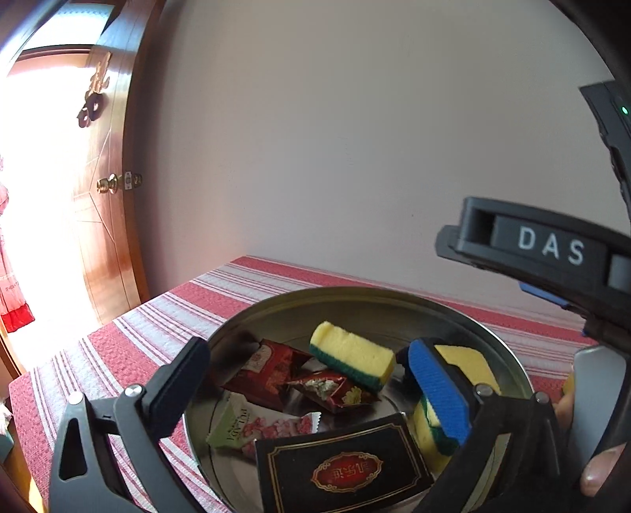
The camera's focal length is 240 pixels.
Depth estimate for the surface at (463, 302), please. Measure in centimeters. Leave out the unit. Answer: 36.7
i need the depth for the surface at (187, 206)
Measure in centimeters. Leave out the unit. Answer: 57.8
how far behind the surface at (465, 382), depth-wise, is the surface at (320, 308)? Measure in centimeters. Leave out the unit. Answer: 18.0
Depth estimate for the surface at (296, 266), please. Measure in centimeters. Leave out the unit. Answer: 48.6
